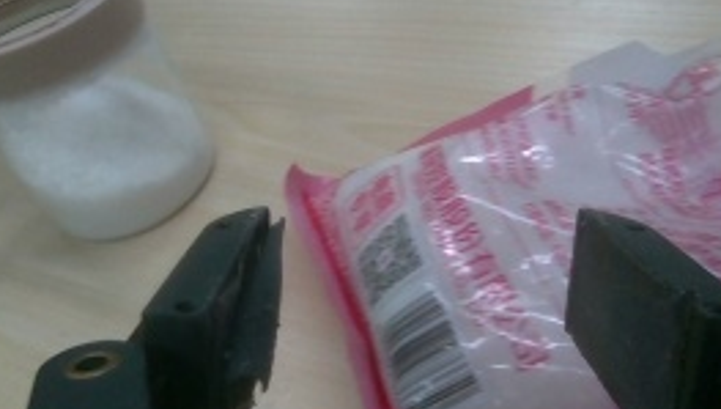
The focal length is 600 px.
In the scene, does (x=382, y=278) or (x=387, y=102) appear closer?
(x=382, y=278)

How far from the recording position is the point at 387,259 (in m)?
0.16

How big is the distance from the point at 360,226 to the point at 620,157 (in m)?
0.08

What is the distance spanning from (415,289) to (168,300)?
8.6cm

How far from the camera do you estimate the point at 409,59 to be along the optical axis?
12.14 inches

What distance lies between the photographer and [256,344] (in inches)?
3.17

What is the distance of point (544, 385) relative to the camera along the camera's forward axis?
126mm

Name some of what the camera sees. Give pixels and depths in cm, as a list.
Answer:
- bag [552,278]: 14.1 cm

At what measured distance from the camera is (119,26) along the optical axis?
0.688 ft

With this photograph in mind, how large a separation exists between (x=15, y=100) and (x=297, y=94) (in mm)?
136

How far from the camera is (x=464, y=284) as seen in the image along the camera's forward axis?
0.14 m

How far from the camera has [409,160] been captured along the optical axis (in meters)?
0.18

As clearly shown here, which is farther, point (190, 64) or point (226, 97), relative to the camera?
point (190, 64)

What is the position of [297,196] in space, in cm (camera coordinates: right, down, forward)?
(-2.4, -0.3, 22.5)

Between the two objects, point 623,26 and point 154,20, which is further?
point 154,20

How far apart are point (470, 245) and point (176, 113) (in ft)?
0.49

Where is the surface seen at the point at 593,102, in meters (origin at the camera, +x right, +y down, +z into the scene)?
(0.068, -0.029, 0.172)

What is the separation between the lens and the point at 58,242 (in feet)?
0.86
